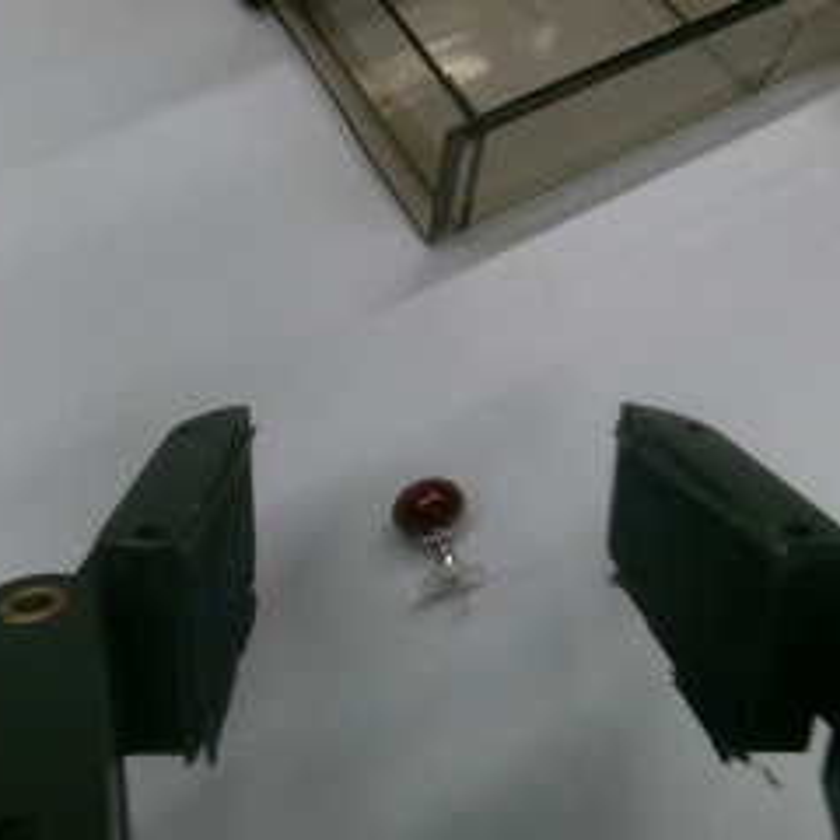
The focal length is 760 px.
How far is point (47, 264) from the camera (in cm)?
14.6
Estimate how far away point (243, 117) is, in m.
0.160
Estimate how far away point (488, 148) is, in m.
0.124
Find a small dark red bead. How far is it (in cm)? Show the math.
Position in the image: (428, 502)
Opposite edges: (405, 531), (452, 484)
Size in the image = sqrt((452 - 405)**2 + (531 - 484)**2) = 66 px
Physical size ~ 1.0 cm
Depth = focal length * physical size / size in the image = 760 * 1.0 / 66 = 11.5 cm
